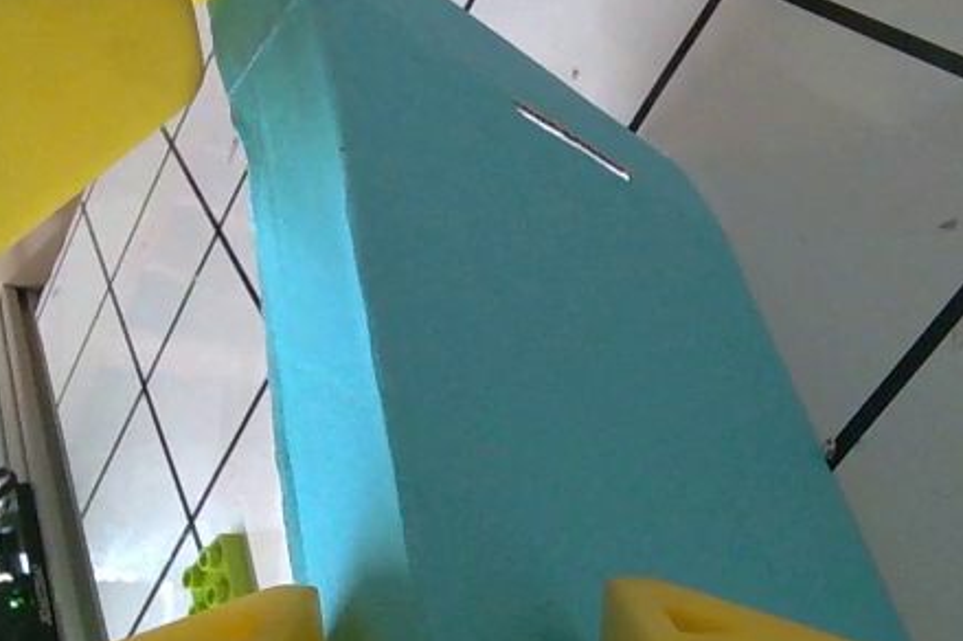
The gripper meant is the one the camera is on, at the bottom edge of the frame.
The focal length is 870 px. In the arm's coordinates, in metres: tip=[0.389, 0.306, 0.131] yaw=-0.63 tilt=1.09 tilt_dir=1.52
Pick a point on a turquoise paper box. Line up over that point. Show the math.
Turquoise paper box: at (536, 402)
Where the gripper would land: (459, 627)
Error right in the image ≈ -0.001 m
Error up in the image ≈ 0.027 m
Image right, in the arm's axes = (cos(yaw), sin(yaw)) = (cos(-0.63), sin(-0.63)) = (0.808, -0.589)
Image up, in the arm's axes = (-sin(yaw), cos(yaw)) = (0.589, 0.808)
Move = error right × image right + error up × image up = -0.001 × (0.808, -0.589) + 0.027 × (0.589, 0.808) = (0.015, 0.022) m
New position = tip + move = (0.389, 0.306) + (0.015, 0.022) = (0.404, 0.328) m
Distance to move = √(0.015² + 0.022²) = 0.027 m
Lined up to begin with (within 0.02 m)? 0.027 ≥ 0.02, so no
